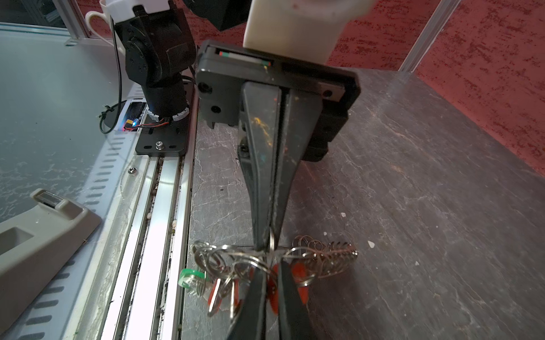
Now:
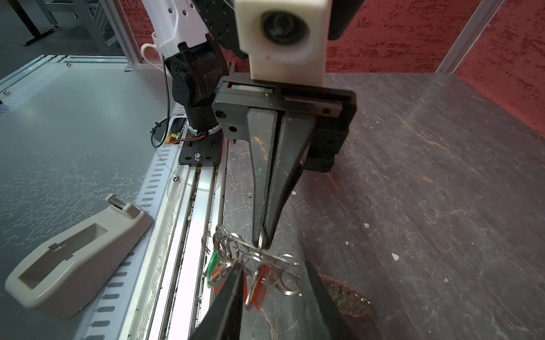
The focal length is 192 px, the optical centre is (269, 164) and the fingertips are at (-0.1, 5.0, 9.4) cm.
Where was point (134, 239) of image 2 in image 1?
[75, 244]
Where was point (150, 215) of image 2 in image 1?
[97, 214]
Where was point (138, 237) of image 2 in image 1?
[80, 241]
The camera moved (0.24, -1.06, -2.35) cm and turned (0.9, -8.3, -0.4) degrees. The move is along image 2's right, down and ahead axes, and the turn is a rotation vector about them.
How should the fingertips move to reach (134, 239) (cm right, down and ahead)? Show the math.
In image 1: (75, 244)
Lens distortion: small, but non-square pixels can throw off triangulation
Depth by eye ≈ 24.6 cm
Right of the camera ≈ -17.3 cm
Down from the camera ≈ 9.0 cm
From the fingertips = (right, down, depth) - fingertips = (-17.3, 9.0, 24.6) - (-0.1, 5.0, 9.4) = (-17.2, 4.0, 15.2) cm
If I closed now, would that point be between the fingertips? no
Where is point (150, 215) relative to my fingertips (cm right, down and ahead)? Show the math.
In image 1: (97, 214)
Lens distortion: small
Corrected for the turn = (97, 214) rotated by (-0.9, 8.3, 0.4) degrees = (141, 211)
Disparity in x = 141 - 150 = -9 px, too small to triangulate
Depth by eye ≈ 26.6 cm
Right of the camera ≈ -16.6 cm
Down from the camera ≈ 6.6 cm
From the fingertips = (right, down, depth) - fingertips = (-16.6, 6.6, 26.6) - (-0.1, 5.0, 9.4) = (-16.5, 1.6, 17.2) cm
If I closed now, would that point be between the fingertips? no
